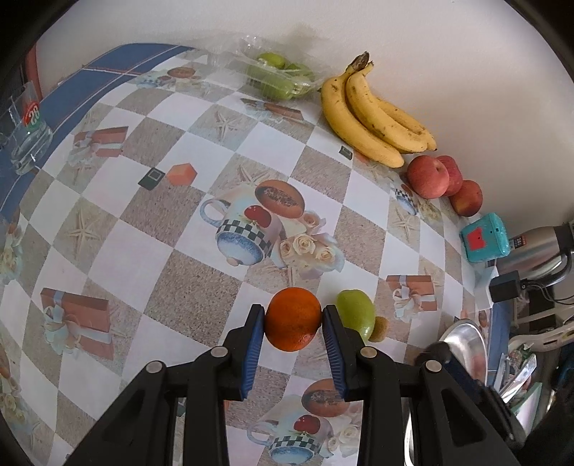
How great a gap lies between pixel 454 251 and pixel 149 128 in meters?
0.486

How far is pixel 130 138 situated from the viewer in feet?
0.581

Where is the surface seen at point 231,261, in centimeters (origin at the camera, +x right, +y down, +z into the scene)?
(-5.1, 0.8, 18.3)

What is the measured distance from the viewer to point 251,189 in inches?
8.29

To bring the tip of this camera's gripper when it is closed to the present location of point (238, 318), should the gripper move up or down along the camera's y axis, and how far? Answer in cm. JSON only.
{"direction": "down", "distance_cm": 1.9}

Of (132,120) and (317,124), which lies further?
(317,124)

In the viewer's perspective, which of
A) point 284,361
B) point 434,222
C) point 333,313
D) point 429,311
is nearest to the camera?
point 333,313

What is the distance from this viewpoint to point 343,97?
254 millimetres

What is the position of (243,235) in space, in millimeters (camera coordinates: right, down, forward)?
(-42, -15, 193)

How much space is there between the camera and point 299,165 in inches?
9.39

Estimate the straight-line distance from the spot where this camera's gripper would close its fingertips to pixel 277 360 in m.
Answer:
0.068

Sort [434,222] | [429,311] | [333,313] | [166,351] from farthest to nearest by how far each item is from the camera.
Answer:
1. [434,222]
2. [429,311]
3. [166,351]
4. [333,313]

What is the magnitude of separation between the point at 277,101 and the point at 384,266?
0.274 m

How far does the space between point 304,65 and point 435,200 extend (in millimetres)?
340

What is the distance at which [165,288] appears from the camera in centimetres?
15.6

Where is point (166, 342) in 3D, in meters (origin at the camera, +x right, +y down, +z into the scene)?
(-0.097, 0.070, 0.143)

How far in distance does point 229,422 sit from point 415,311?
0.781 ft

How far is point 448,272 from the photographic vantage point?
0.283m

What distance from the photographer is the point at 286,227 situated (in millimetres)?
210

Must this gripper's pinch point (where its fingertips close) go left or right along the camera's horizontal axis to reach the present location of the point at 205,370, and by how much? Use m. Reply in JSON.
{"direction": "left", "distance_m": 0.029}

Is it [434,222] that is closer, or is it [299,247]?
[299,247]

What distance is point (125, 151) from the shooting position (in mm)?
172

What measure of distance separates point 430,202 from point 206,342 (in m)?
0.388

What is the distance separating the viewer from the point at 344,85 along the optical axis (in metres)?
0.248

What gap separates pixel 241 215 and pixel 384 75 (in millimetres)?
357

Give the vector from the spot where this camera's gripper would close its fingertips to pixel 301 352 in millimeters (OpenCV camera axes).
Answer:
(9, 52, 47)

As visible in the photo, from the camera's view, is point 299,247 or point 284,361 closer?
point 284,361
